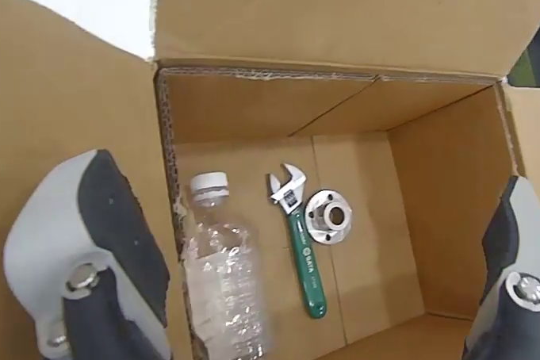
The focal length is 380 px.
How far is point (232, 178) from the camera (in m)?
0.360
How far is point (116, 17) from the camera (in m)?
0.336
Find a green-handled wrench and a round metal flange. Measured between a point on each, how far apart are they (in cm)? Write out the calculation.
Green-handled wrench: pixel (303, 248), depth ≈ 37.1 cm
Round metal flange: pixel (328, 216), depth ≈ 38.3 cm
Difference in the image plane ≈ 3.9 cm
Depth difference = 38.3 − 37.1 = 1.2 cm
Distance = √(difference in the image plane² + depth difference²) = √(3.9² + 1.2²) = 4.1 cm
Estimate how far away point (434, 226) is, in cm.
42.2
